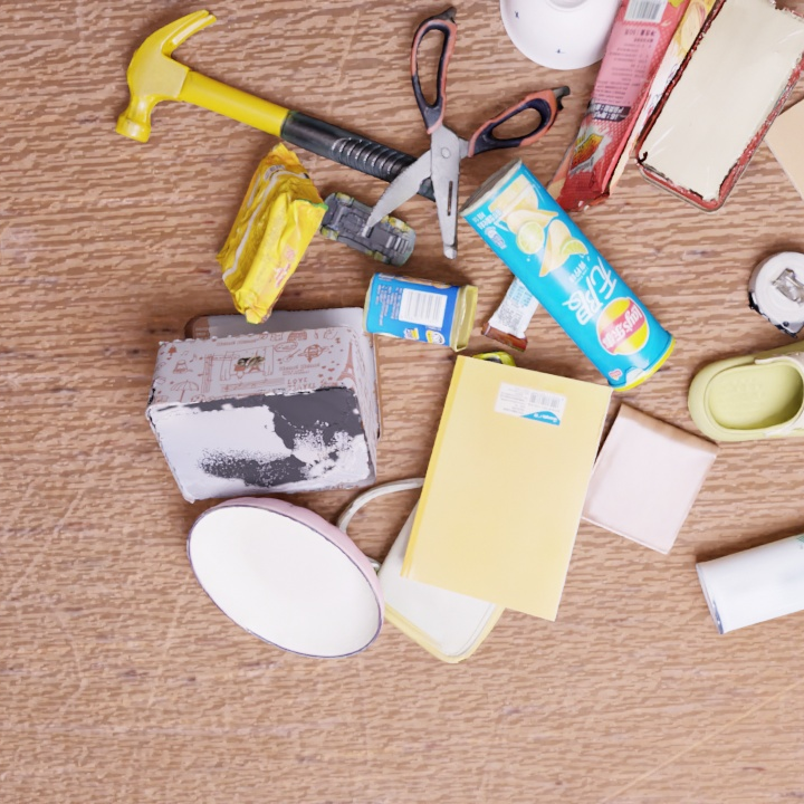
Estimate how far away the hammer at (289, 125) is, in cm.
91.5
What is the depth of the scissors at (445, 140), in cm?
89.5
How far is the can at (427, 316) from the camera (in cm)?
89.6
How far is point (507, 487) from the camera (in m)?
0.890
